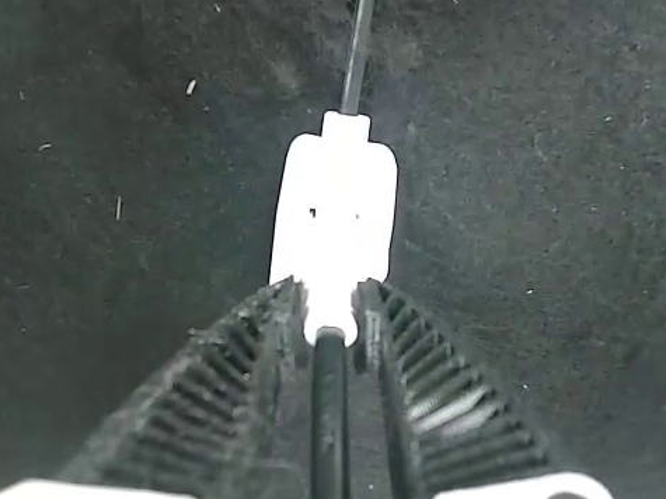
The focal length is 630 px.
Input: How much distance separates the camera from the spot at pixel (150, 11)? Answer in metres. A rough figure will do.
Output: 0.15 m
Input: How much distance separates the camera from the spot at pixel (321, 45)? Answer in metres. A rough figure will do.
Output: 0.16 m
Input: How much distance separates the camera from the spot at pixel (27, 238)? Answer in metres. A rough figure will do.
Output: 0.18 m
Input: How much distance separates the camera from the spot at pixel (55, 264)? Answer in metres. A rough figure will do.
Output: 0.18 m
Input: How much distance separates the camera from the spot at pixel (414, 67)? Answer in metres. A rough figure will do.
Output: 0.16 m
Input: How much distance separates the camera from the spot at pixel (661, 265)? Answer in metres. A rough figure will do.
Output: 0.18 m
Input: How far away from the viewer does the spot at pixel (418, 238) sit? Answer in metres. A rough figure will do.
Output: 0.18 m
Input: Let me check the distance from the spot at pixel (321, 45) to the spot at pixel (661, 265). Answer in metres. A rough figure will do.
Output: 0.11 m
